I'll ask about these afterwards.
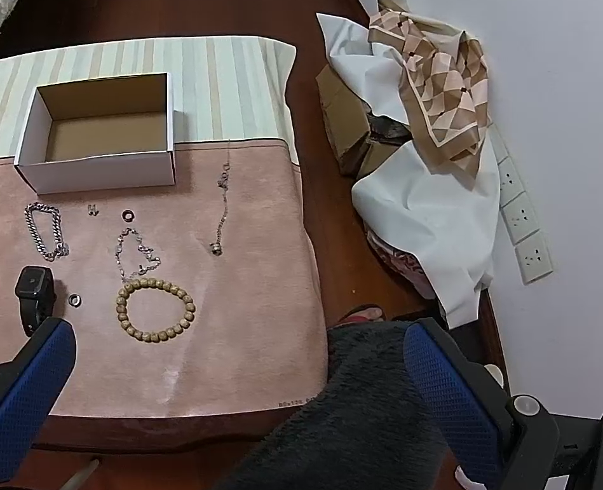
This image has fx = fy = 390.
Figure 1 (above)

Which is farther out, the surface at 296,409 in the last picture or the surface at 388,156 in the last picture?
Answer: surface at 388,156 in the last picture
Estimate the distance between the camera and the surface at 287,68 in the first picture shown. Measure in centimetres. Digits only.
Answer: 62.3
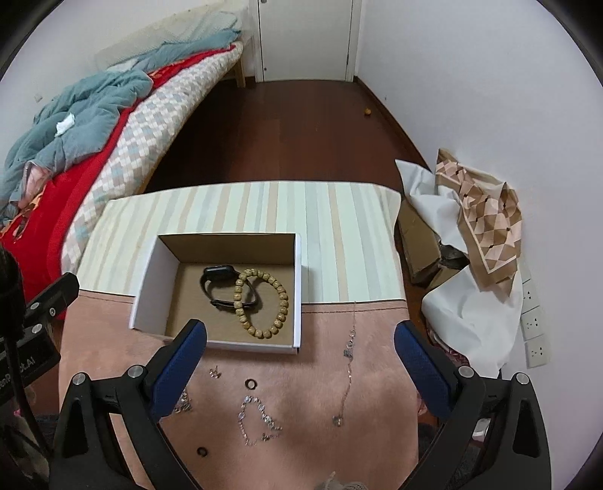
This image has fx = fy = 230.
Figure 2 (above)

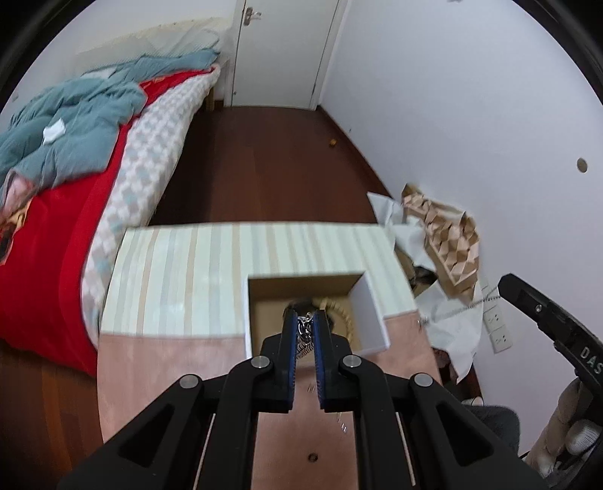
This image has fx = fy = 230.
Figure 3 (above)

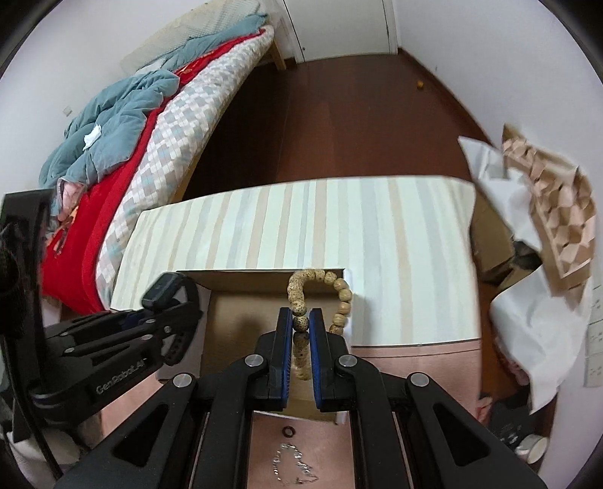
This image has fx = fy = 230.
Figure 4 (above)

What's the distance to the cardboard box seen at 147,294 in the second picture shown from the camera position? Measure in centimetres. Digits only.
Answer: 22.7
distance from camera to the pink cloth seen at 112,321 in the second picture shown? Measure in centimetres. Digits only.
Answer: 26.1
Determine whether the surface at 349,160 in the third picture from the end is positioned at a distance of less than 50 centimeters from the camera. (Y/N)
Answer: N
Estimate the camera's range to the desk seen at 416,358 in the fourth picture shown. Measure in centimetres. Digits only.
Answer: 19.1
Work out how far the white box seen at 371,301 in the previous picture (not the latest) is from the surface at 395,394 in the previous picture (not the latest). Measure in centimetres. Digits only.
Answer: 26.2
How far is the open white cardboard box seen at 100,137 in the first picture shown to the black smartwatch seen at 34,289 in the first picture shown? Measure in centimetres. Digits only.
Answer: 22.7
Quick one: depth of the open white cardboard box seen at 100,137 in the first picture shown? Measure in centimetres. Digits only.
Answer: 44.5
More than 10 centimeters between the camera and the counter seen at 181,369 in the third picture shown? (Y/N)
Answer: Y
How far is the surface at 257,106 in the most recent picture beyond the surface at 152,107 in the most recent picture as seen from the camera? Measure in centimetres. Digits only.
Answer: 82.5
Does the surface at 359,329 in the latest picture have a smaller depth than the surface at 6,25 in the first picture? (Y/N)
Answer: Y
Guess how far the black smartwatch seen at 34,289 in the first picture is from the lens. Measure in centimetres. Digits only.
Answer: 31.9
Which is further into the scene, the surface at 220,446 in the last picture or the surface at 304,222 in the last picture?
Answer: surface at 304,222 in the last picture
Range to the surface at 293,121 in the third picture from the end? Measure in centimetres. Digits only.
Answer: 131.2
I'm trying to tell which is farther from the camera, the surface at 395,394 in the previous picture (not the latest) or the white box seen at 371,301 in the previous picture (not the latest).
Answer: white box seen at 371,301 in the previous picture (not the latest)
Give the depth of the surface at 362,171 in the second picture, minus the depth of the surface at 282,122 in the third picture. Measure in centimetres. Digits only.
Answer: -68.6
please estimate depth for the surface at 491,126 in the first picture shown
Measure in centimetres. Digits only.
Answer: 81.4
